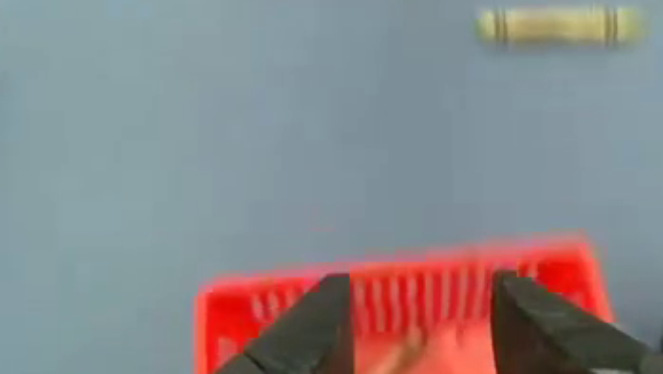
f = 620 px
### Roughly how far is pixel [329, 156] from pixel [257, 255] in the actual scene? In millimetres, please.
65

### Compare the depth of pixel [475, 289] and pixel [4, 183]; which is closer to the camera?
pixel [475, 289]

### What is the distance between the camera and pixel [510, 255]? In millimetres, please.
233

